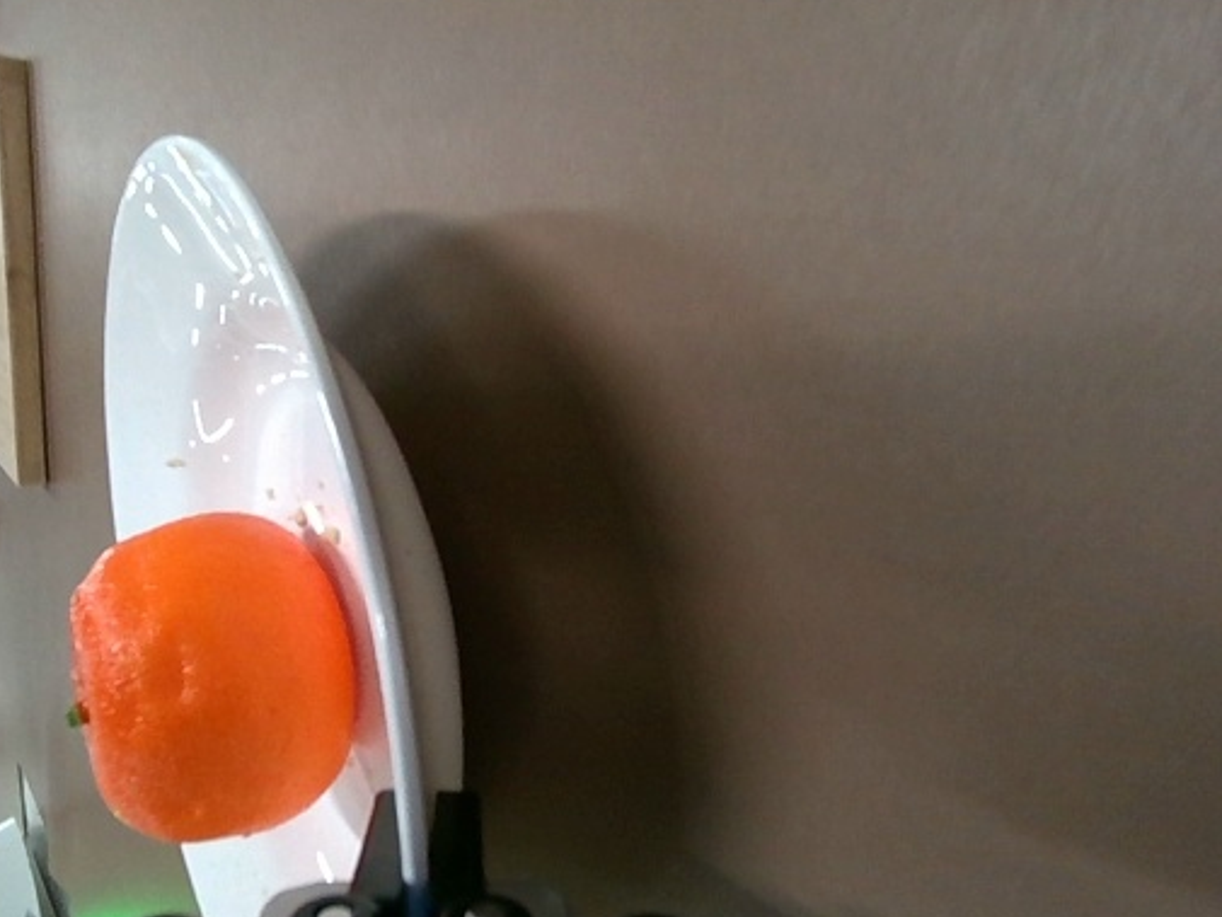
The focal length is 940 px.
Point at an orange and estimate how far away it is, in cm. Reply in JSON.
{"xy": [214, 676], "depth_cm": 18.7}
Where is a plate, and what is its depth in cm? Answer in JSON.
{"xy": [235, 410], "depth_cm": 24.6}
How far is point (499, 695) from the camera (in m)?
0.199
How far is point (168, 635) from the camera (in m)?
0.187
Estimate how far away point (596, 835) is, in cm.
17.7
